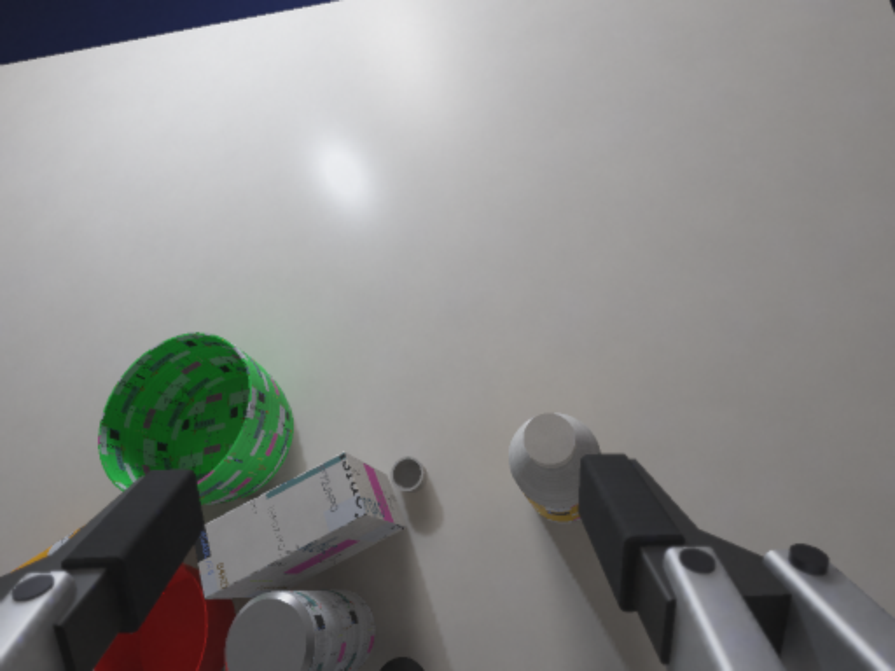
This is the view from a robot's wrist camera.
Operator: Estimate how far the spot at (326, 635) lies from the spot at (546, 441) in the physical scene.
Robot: 21cm.
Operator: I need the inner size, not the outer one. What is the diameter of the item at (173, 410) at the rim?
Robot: 15cm.
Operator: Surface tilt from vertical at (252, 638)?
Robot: 90 degrees.
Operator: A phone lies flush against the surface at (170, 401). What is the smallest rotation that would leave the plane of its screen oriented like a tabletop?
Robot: 81 degrees.
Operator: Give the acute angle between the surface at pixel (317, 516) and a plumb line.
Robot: 90 degrees.
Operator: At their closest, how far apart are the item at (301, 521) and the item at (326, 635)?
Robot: 2cm.
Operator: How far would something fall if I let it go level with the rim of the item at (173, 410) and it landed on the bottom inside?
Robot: 9cm.
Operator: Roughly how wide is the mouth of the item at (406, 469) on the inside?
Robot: 3cm.
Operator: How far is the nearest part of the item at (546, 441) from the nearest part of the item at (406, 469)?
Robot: 9cm.
